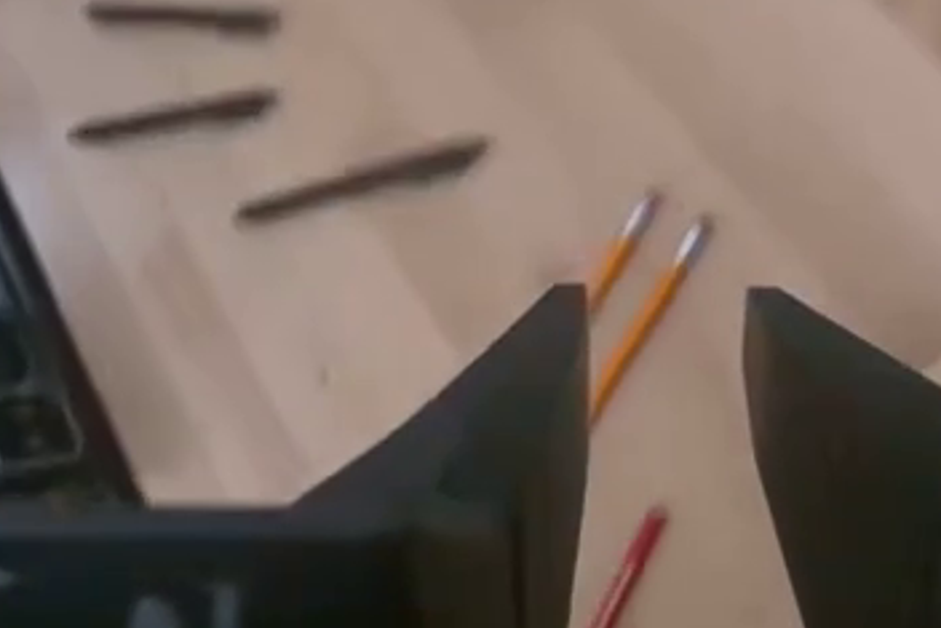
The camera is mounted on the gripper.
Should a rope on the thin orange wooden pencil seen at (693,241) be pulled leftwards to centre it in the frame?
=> Yes
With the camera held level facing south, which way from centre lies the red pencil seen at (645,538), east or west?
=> West
